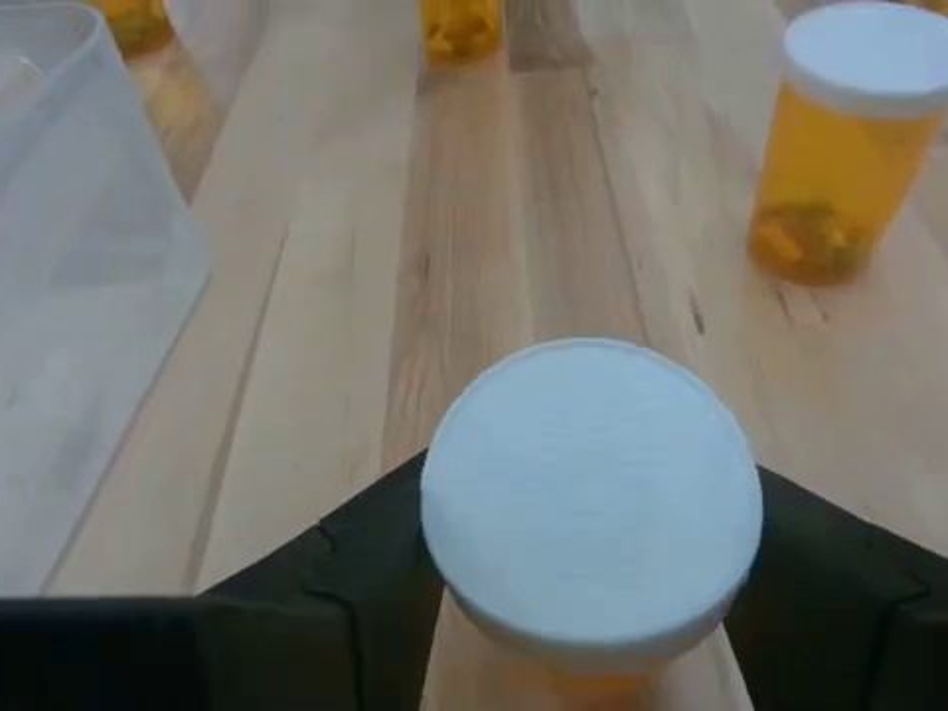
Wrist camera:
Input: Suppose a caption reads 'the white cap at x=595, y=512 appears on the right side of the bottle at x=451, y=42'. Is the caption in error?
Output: no
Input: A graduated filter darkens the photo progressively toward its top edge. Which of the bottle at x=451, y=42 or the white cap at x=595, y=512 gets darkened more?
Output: the bottle
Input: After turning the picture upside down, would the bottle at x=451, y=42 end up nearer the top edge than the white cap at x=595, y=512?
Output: no
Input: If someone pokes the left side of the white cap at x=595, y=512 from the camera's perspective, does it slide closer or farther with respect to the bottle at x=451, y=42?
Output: farther
